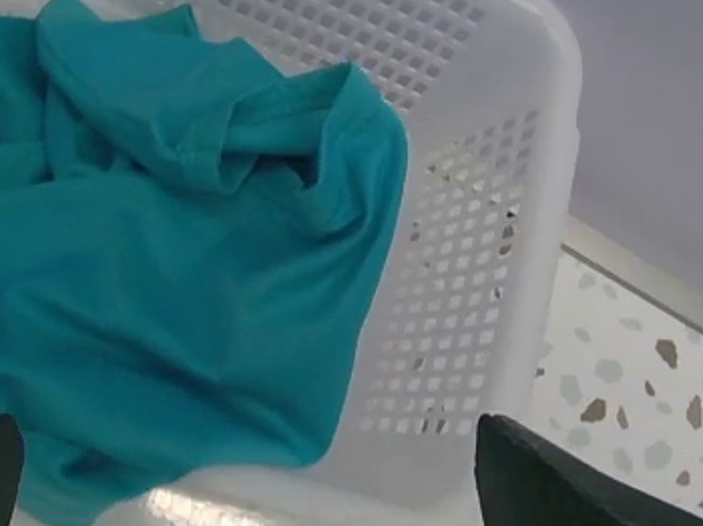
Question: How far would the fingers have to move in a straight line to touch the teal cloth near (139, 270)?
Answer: Roughly 15.6 centimetres.

